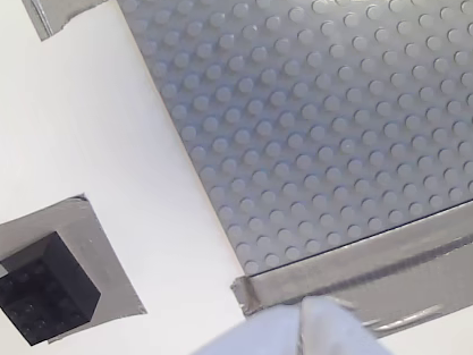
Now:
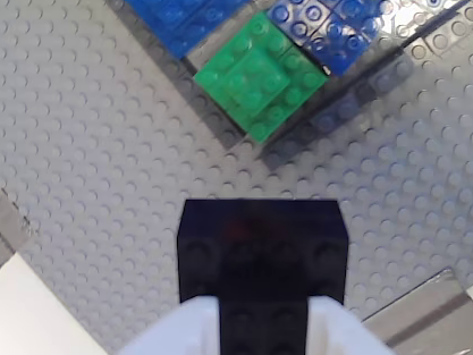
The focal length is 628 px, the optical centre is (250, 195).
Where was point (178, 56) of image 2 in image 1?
out of view
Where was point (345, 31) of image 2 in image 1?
out of view
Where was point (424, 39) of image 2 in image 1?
out of view
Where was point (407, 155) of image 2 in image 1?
out of view
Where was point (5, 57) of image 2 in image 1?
out of view
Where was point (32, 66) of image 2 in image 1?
out of view
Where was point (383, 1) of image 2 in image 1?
out of view
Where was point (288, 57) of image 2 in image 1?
out of view
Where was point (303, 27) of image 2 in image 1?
out of view
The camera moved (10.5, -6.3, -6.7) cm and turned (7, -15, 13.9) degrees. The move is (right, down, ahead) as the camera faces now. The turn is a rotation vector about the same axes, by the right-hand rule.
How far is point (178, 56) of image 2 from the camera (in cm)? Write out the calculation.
In image 1: out of view, so can't triangulate
Estimated depth ~ 20.6 cm
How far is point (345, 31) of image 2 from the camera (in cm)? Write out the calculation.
In image 1: out of view, so can't triangulate
Estimated depth ~ 19.1 cm
